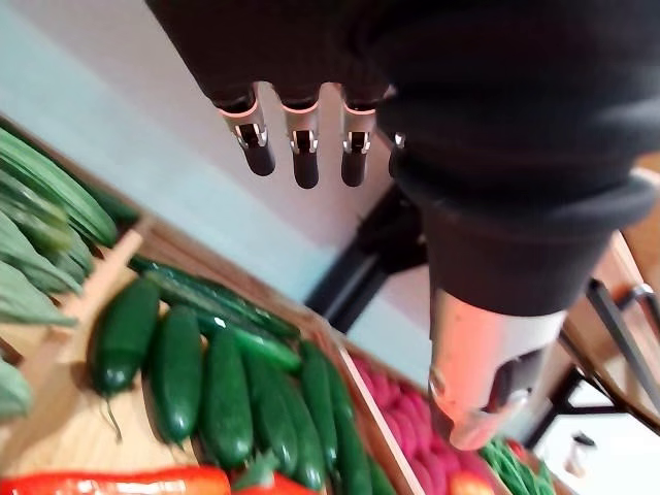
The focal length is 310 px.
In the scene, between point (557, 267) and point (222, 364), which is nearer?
point (557, 267)

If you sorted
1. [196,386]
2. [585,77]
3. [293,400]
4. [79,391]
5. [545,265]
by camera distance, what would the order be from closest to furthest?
[585,77] → [545,265] → [79,391] → [196,386] → [293,400]

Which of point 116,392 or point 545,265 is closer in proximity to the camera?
point 545,265

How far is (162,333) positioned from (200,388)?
2.72 inches

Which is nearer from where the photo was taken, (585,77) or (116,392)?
(585,77)

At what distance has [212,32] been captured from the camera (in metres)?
0.070

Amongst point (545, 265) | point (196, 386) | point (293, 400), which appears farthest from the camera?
point (293, 400)

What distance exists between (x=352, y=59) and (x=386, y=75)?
0.044 feet

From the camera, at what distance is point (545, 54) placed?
0.043 metres

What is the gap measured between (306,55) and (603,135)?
60mm

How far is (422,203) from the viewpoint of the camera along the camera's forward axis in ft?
0.237

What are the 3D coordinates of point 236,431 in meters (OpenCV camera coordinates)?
(-0.092, 0.156, 0.279)

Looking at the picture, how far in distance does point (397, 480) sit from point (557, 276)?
16.34 inches

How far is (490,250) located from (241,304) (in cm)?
44.9

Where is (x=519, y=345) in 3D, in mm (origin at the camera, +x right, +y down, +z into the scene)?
(47, 23, 82)

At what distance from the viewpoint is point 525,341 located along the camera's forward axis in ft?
0.265

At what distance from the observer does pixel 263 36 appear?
0.068m

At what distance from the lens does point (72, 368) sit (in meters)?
0.250

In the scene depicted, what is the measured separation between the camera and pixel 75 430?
0.221m

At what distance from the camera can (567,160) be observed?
0.165 ft

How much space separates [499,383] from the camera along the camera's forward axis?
93mm

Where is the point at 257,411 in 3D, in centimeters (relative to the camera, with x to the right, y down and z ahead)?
(-8.5, 16.0, 32.2)

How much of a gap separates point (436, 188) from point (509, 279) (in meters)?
0.027
